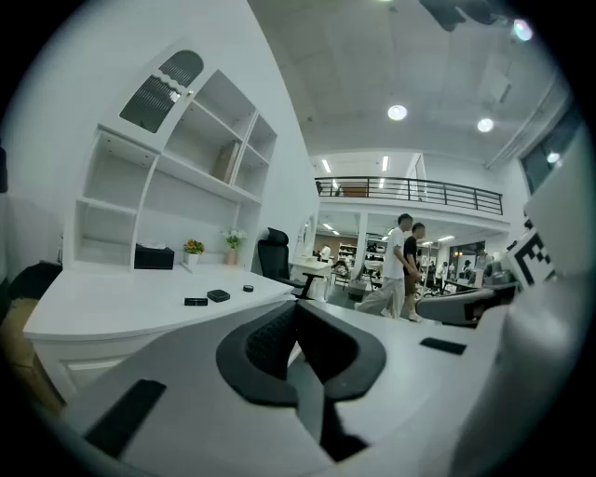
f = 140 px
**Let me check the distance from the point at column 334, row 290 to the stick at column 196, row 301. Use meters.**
about 3.70 m

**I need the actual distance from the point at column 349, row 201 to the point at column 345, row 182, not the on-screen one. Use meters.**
about 0.81 m

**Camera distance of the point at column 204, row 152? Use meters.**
about 0.74 m

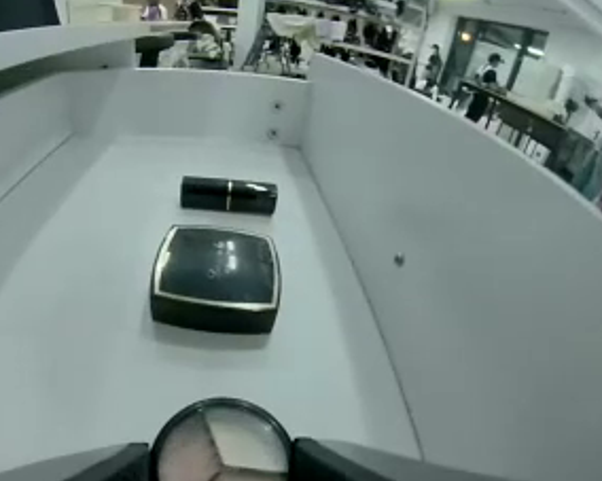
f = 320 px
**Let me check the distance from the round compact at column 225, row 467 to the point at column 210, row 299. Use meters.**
about 0.07 m

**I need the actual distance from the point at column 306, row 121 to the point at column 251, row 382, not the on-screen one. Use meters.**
about 0.32 m

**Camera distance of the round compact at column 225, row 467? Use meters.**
about 0.08 m

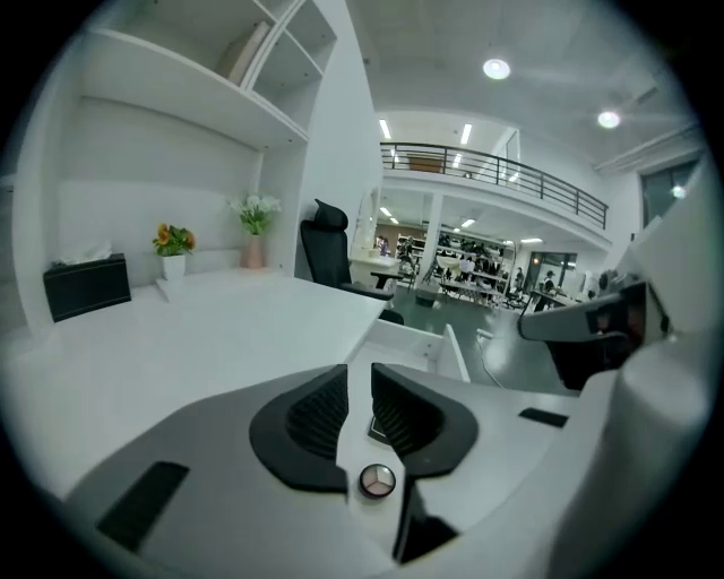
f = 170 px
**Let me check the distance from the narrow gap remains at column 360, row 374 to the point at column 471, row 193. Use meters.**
about 4.47 m

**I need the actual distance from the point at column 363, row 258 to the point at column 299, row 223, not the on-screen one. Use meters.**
about 0.96 m

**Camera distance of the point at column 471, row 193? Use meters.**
about 3.21 m

